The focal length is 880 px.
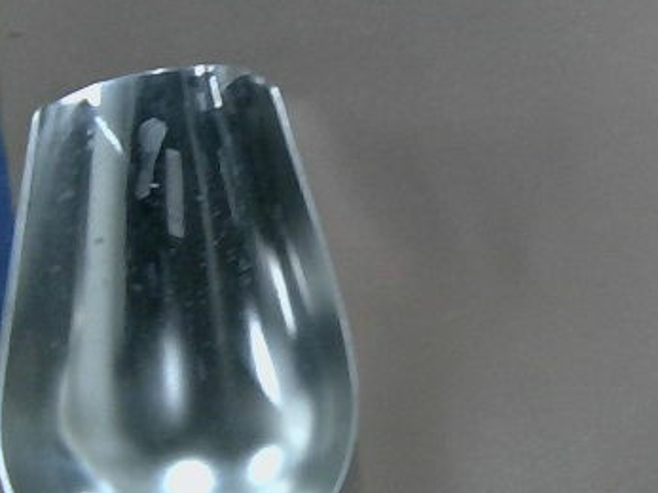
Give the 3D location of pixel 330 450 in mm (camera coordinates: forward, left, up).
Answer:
(270, -1, -62)

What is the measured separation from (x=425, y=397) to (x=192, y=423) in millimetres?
76

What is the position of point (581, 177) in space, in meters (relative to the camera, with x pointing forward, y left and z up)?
(0.276, -0.081, 0.022)

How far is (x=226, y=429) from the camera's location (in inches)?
10.06

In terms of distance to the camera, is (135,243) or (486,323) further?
(486,323)

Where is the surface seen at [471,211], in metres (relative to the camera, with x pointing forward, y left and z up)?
(0.280, -0.046, 0.011)

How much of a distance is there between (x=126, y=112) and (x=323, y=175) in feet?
0.21

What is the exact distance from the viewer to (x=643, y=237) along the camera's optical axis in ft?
0.91

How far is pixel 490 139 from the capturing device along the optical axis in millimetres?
278

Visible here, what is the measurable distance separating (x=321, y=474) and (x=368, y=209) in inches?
3.31

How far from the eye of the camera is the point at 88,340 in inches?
10.03

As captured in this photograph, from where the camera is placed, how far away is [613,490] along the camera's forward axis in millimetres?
282

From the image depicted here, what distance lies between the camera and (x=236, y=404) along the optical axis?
25.6cm

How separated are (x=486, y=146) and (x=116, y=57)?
121mm

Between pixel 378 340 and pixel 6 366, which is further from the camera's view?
pixel 378 340

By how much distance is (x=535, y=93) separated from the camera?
27.6 cm

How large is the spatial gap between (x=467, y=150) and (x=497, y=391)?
3.11 inches

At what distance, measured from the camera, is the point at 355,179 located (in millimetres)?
282

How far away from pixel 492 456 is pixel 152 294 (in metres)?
0.12

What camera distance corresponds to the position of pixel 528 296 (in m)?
0.28

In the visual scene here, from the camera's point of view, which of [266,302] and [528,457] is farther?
[528,457]
